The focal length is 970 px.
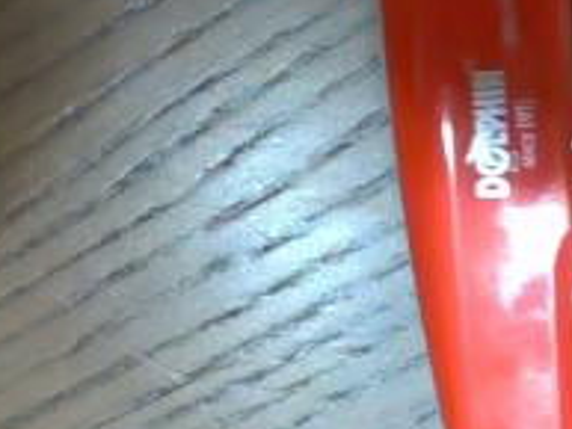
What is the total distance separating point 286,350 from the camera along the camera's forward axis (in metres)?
0.126

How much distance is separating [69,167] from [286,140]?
0.085 feet

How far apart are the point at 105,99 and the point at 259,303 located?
0.106ft

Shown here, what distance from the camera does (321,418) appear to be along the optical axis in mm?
132

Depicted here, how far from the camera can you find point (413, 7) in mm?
76

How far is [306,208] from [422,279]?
0.082 feet

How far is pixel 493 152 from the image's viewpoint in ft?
0.268

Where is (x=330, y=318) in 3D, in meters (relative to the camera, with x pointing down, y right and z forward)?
(0.013, 0.006, 0.123)

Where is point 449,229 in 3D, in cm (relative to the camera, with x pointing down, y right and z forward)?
(0.1, 1.5, 8.7)

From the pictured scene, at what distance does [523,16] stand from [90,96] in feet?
0.176

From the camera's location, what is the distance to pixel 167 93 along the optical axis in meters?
0.108

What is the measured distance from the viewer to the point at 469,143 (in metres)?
0.082

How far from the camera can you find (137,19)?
0.104m

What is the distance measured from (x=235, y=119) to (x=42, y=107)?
0.072 ft

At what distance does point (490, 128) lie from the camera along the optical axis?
8.1cm

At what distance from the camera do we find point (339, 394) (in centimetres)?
12.9

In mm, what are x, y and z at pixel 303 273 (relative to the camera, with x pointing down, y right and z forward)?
(7, 2, 119)

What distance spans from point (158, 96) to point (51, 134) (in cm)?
1.4
